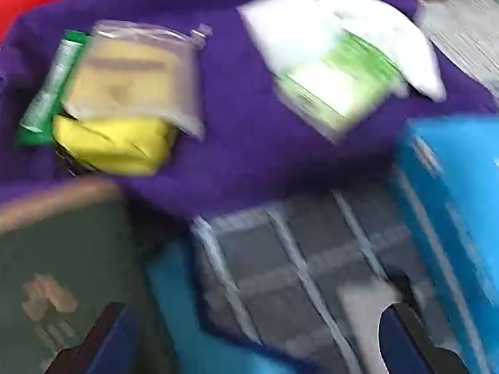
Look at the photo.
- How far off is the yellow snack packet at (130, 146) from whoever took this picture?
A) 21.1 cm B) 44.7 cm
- A
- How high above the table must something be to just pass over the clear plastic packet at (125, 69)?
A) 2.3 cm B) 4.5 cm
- B
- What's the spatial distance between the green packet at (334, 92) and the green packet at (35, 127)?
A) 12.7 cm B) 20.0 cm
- B
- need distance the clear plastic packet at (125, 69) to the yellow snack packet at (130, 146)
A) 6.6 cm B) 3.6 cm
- A
